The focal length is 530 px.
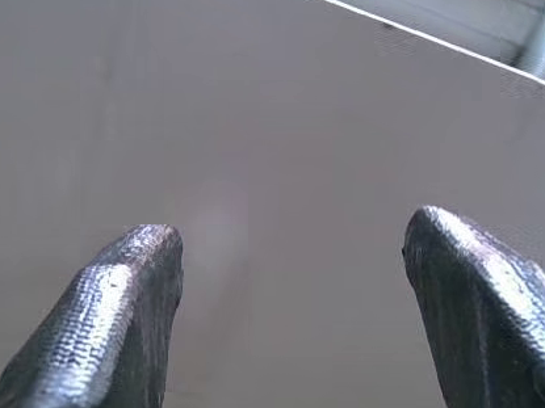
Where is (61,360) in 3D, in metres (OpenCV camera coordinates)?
(-0.024, 0.018, 0.060)

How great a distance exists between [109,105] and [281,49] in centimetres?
8.0

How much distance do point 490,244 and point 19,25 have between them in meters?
0.216

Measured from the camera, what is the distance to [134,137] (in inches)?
9.43

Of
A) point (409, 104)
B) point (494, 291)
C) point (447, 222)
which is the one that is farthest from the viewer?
point (409, 104)

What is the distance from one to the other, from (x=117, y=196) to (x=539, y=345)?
216 mm

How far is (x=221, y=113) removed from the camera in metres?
0.236

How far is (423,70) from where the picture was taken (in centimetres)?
23.0

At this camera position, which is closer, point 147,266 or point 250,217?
point 147,266

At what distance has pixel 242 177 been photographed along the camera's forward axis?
245 mm

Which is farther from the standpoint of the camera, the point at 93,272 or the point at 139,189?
the point at 139,189

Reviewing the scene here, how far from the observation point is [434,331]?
90mm

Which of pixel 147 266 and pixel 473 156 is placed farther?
pixel 473 156

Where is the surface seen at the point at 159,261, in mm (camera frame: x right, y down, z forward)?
(-18, 9, 86)

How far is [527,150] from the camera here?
242 millimetres

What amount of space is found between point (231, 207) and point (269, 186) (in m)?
0.021

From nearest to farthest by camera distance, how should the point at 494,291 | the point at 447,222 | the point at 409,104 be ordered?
the point at 494,291 → the point at 447,222 → the point at 409,104

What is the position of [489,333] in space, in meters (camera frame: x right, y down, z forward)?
(0.028, 0.017, 0.070)

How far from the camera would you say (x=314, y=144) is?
24.0cm

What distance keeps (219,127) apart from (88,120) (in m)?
0.060

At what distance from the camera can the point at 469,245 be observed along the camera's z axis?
81 millimetres

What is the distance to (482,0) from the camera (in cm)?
34.6

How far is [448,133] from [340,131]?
4.8cm
